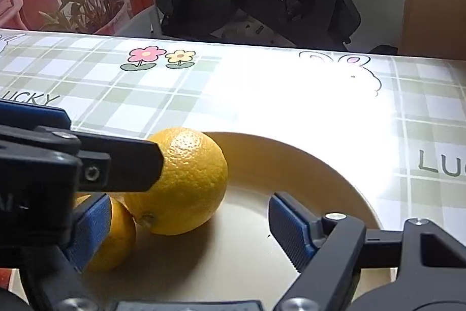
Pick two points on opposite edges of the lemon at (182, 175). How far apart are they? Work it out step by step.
Physical size ≈ 5.9 cm
Opposite edges: (156, 234), (201, 133)
Apparent size = sqrt((201 - 156)^2 + (234 - 133)^2) = 111 px
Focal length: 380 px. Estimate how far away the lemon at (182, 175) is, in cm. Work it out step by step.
Distance from the camera = focal length * physical size / apparent size = 380 * 5.9 / 111 = 20.2 cm
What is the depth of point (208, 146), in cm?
20.2
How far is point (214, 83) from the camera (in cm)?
34.1
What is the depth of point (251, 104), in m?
0.309
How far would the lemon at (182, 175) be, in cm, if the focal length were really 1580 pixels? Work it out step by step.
Distance from the camera = focal length * physical size / apparent size = 1580 * 5.9 / 111 = 84.0 cm
